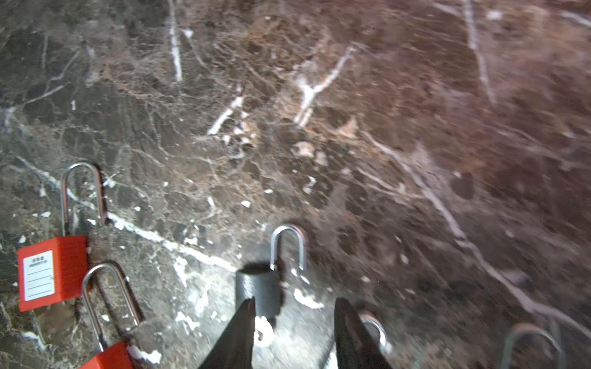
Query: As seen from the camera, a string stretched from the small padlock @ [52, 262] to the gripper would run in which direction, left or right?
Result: Right.
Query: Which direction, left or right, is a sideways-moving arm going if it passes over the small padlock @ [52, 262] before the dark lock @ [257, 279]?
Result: Right.
